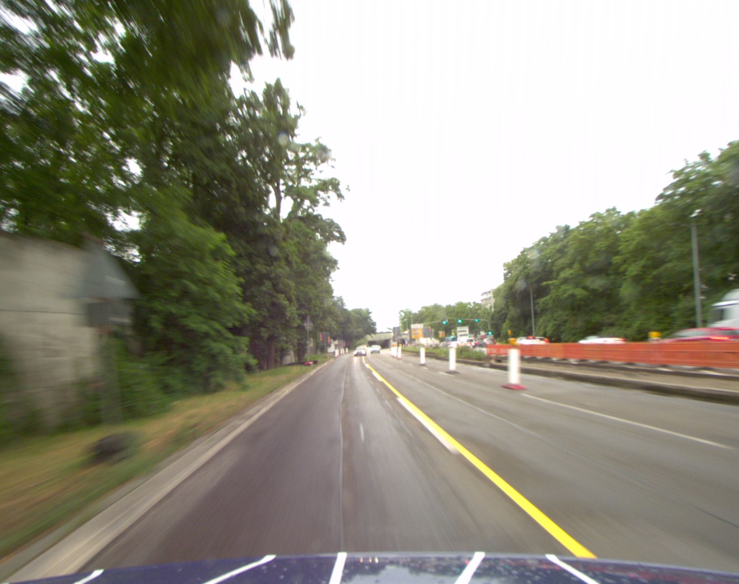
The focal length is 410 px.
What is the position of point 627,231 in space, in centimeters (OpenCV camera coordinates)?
(2753, -604, 4713)

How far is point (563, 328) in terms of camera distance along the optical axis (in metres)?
57.9

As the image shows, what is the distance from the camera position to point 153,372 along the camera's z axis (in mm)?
12140

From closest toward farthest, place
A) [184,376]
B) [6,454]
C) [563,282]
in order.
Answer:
[6,454]
[184,376]
[563,282]

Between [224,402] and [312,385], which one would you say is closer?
[224,402]

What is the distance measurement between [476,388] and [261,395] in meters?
7.34

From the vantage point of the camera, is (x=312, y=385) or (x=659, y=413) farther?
(x=312, y=385)

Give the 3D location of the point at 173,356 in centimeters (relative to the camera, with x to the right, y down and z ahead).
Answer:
(-677, 223, 1331)

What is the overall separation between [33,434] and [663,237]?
47.9m

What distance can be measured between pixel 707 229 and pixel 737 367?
76.6ft

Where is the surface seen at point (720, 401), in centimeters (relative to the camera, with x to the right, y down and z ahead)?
(829, 268, 997)

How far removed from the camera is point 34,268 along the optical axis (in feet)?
25.3

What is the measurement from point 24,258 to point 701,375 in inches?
785

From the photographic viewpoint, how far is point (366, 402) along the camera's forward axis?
1130 cm

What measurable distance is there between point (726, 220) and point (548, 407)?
31227 mm

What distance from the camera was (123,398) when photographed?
306 inches

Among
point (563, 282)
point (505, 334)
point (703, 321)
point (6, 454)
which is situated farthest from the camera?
point (505, 334)

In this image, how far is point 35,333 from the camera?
7515 millimetres

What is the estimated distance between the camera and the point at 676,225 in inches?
1472

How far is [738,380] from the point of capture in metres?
13.3

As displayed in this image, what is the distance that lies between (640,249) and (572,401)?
37410 millimetres

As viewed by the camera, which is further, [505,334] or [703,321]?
[505,334]

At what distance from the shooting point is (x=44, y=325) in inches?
303
